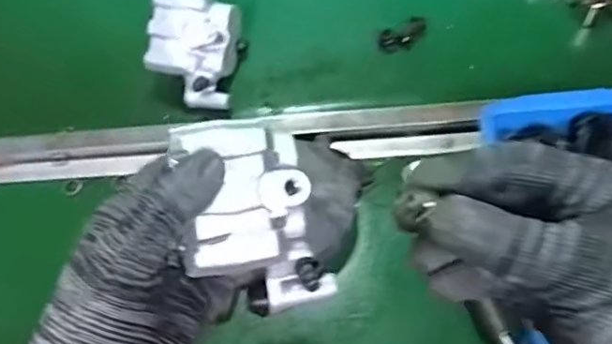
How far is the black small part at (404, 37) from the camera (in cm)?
51.7
